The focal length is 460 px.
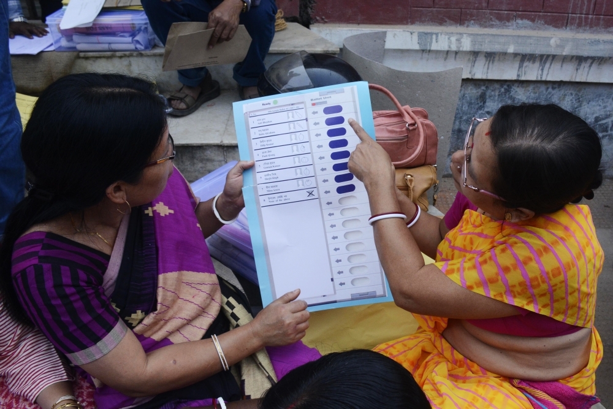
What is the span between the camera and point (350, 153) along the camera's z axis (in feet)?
4.91

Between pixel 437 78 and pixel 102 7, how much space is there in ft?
7.11

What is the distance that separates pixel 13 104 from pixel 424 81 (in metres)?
2.13

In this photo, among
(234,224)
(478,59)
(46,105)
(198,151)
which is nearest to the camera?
(46,105)

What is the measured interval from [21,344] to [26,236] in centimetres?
35

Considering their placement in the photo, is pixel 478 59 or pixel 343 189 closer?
pixel 343 189

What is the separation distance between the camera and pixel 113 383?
4.07 ft

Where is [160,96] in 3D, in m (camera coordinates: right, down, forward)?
(-0.42, -0.31, 1.32)

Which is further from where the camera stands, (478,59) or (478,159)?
(478,59)

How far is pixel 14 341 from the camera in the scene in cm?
129

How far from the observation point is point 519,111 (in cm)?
114

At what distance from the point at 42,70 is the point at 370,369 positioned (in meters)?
3.18

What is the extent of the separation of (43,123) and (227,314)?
2.70 feet

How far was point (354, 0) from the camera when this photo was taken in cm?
365

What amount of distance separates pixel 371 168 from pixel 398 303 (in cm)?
39

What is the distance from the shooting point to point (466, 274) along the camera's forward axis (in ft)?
3.95

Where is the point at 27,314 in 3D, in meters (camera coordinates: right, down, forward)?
(-0.77, 0.30, 1.27)

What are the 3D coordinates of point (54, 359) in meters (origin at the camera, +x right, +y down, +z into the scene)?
(-0.72, 0.45, 1.33)

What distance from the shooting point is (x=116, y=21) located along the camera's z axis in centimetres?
300

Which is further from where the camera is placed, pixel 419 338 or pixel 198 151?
pixel 198 151

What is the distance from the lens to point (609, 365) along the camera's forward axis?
2328 millimetres

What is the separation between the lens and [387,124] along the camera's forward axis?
237 cm

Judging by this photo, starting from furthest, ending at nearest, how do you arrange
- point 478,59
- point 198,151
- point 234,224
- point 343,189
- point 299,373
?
1. point 478,59
2. point 198,151
3. point 234,224
4. point 343,189
5. point 299,373
